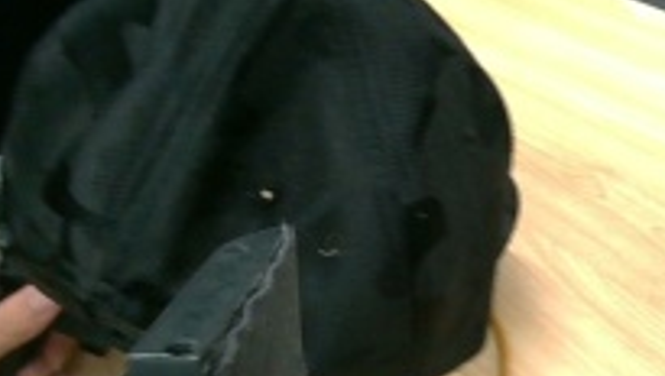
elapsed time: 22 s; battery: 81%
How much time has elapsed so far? 22 seconds have elapsed so far.
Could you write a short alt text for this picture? A dark gripper jaw in front of black fabric, with a person's fingertips at the left edge and a wood-grained surface behind.
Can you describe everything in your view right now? A large piece of black fabric fills most of my view, with a few small pale specks on it. A dark gripper jaw reaches in from the bottom, and part of a person's hand shows at the lower left. A light wood-grained surface is visible on the right.
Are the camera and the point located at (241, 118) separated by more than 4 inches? Yes
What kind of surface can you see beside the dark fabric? I can see a light, wood-grained surface.
